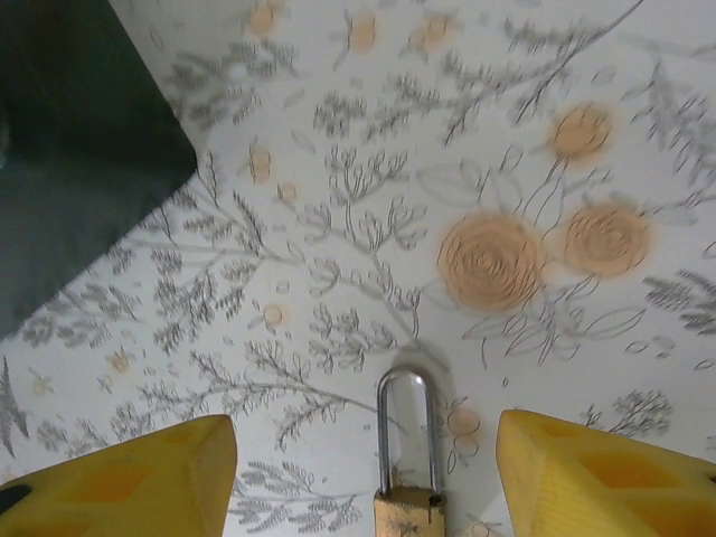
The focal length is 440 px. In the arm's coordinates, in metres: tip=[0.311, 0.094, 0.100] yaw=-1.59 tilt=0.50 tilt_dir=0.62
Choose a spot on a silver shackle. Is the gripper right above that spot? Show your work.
Silver shackle: at (403, 425)
Spot straight below the gripper: (431, 344)
Offset right in the image ≈ -0.012 m
Offset up in the image ≈ -0.036 m
Image right, in the arm's axes = (cos(yaw), sin(yaw)) = (cos(-1.59), sin(-1.59)) = (-0.019, -1.000)
Image up, in the arm's axes = (-sin(yaw), cos(yaw)) = (1.000, -0.019)
Move = offset right · image right + offset up · image up = -0.012 · (-0.019, -1.000) + (-0.036) · (1.000, -0.019) = (-0.036, 0.013) m
Goal = tip + move = (0.311, 0.094) + (-0.036, 0.013) = (0.275, 0.107) m
Length of the move = √((-0.036)² + 0.013²) = 0.038 m
Lined up (within 0.02 m)? 0.038 ≥ 0.02, so no
